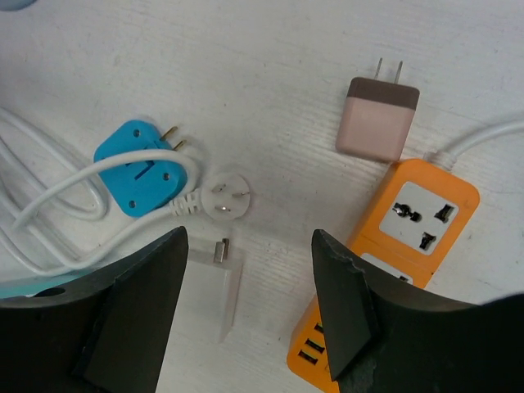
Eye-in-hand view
> If the photo were a map with north at the top, would the white round three-pin plug be south of the white charger block near column 213, row 283?
no
> Assuming the lens faces south, is the pink-brown charger west or east of the blue adapter?
west
> Hooking the blue adapter and towing it rightward across the picture would take it which way, away from the centre or toward the centre?
toward the centre
> Suppose the picture were reflected as in a mirror. Where would the pink-brown charger sit relative to the gripper, left or right?
left
